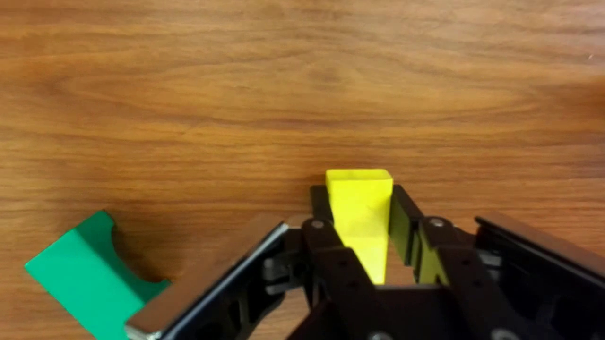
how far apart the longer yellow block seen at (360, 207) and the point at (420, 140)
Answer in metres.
~0.067 metres

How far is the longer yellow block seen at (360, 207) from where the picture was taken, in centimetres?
About 16.7 centimetres from the camera.

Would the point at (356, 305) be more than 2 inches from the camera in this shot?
yep

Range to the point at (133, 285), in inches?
That's 7.2 inches.

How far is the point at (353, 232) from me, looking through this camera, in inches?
That's 6.7 inches.

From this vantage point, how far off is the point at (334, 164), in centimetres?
Somewhere near 20.2 centimetres.

